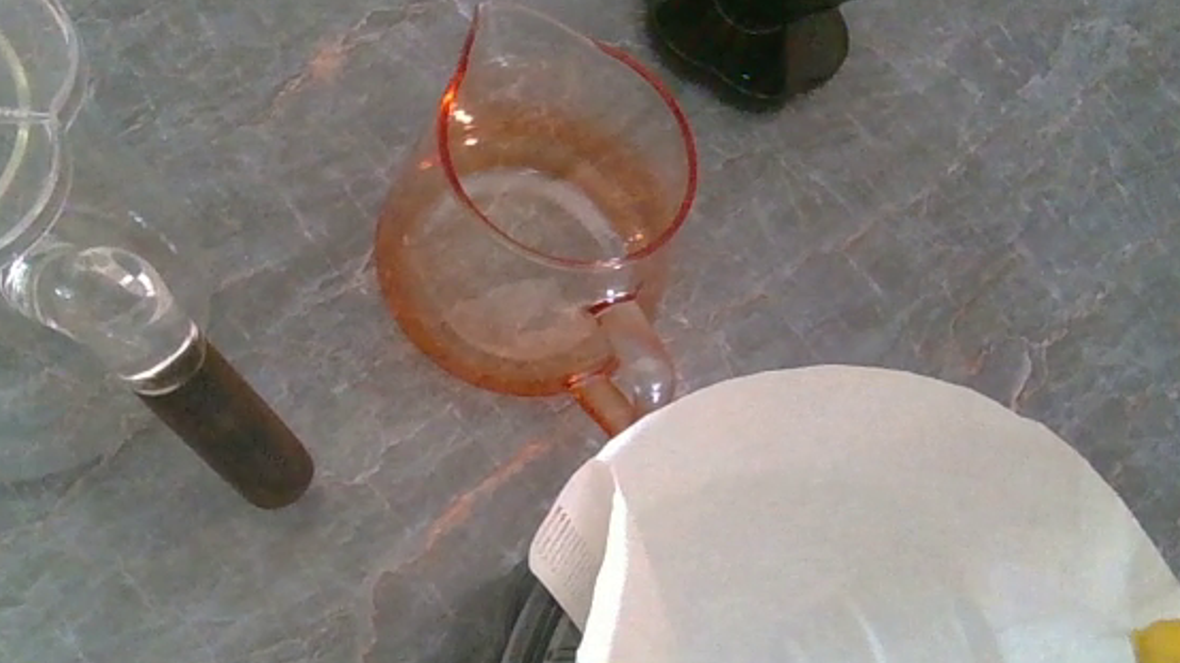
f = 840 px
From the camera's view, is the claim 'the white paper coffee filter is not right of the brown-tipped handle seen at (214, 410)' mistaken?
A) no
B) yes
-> B)
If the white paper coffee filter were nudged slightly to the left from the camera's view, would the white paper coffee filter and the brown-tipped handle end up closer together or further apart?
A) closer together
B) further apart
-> A)
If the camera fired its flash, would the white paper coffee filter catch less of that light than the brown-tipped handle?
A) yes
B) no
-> B)
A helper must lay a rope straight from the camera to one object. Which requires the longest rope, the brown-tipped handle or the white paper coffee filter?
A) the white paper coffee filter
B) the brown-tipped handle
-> B)
